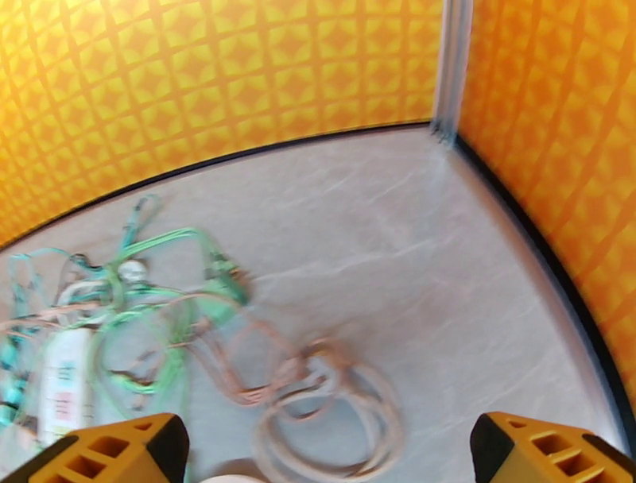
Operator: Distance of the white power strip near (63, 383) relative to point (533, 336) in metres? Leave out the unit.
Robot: 0.536
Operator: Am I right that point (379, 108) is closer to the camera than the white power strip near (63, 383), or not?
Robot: no
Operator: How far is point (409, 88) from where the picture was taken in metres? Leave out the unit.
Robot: 0.529
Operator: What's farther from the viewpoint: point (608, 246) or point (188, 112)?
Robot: point (188, 112)
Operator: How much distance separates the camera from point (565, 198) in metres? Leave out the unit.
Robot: 0.348
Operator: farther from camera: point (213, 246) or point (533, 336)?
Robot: point (213, 246)
